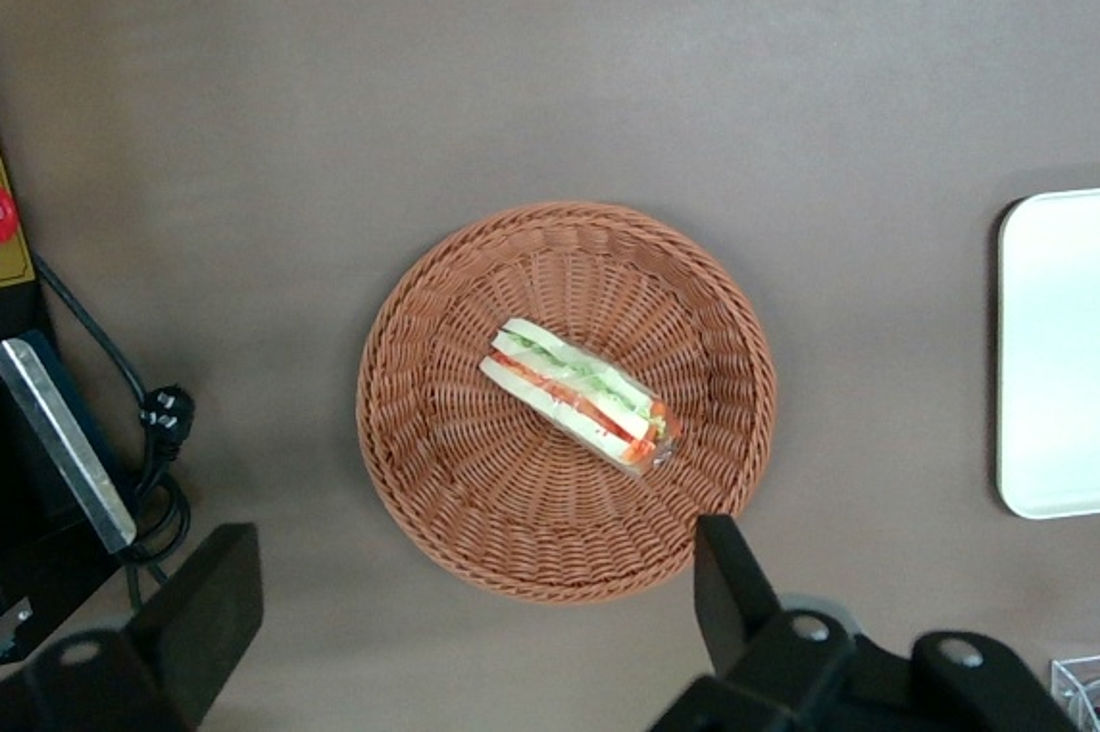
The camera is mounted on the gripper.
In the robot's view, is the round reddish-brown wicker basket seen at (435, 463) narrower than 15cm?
no
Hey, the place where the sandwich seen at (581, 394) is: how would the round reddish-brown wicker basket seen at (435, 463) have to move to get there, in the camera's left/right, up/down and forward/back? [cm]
10.9cm to the right; 6.6cm up; 8.9cm back
